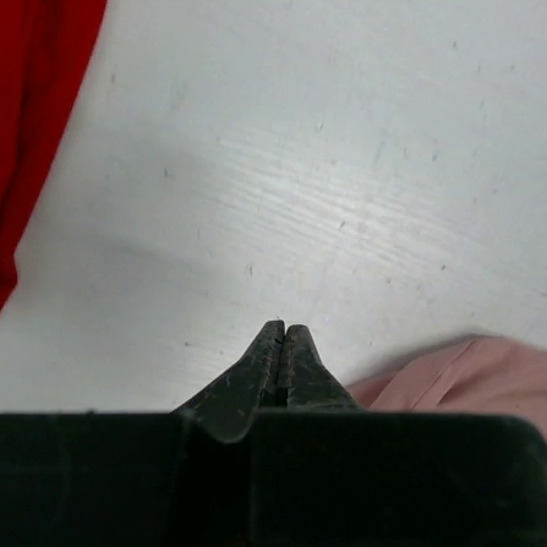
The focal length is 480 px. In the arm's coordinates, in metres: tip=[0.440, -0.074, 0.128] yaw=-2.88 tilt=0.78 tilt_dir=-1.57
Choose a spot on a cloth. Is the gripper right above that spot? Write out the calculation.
Cloth: at (9, 44)
Spot straight below the gripper: (245, 283)
Offset right in the image: about -0.099 m
Offset up in the image: about 0.107 m
Image right, in the arm's axes = (cos(yaw), sin(yaw)) = (cos(-2.88), sin(-2.88)) = (-0.966, -0.259)
Image up, in the arm's axes = (-sin(yaw), cos(yaw)) = (0.259, -0.966)
Move = offset right * image right + offset up * image up = -0.099 * (-0.966, -0.259) + 0.107 * (0.259, -0.966) = (0.123, -0.078) m
New position = tip + move = (0.440, -0.074) + (0.123, -0.078) = (0.563, -0.152) m
Distance to move = sqrt(0.123^2 + (-0.078)^2) = 0.146 m
Lined up (within 0.02 m)? 0.146 >= 0.02, so no
